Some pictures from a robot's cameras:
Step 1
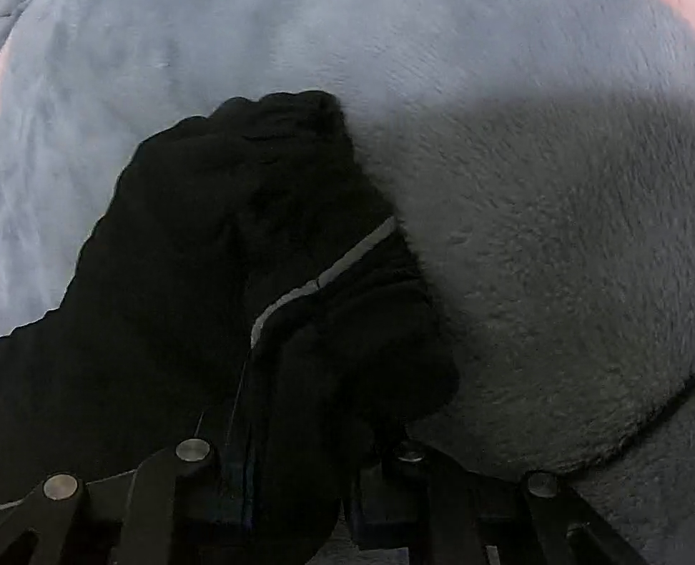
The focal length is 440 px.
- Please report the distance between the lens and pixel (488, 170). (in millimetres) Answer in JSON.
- {"estimate_mm": 91}
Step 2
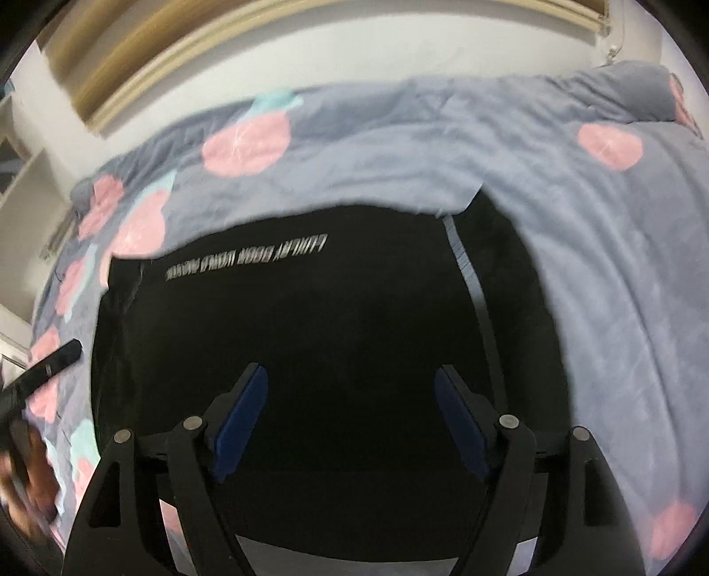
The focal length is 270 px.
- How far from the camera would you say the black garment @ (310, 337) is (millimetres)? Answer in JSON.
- {"estimate_mm": 202}
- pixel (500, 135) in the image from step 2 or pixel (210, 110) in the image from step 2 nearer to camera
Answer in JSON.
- {"estimate": "pixel (500, 135) in the image from step 2"}
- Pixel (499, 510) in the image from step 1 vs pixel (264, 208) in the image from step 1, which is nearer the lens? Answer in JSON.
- {"estimate": "pixel (499, 510) in the image from step 1"}
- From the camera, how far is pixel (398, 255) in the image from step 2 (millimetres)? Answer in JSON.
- {"estimate_mm": 224}
